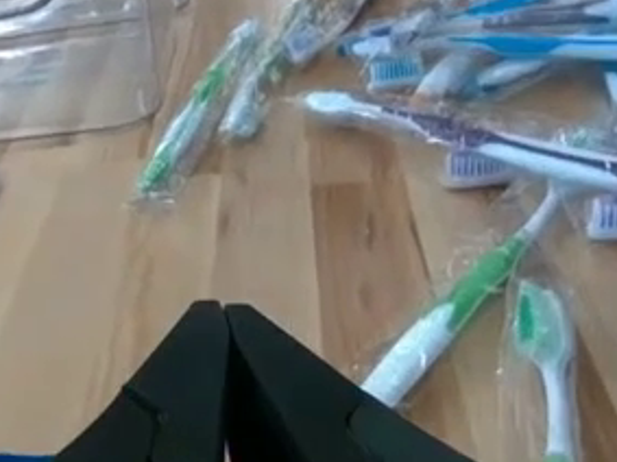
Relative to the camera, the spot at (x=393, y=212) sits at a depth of 33 cm.
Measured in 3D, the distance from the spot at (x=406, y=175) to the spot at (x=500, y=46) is 10 cm.
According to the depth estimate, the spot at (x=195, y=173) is 37 cm from the camera.
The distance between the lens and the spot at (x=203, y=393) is 7 cm.
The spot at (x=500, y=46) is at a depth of 40 cm.
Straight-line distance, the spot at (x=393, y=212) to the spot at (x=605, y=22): 17 cm.
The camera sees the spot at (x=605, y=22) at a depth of 40 cm.
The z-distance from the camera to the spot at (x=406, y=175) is 35 cm.
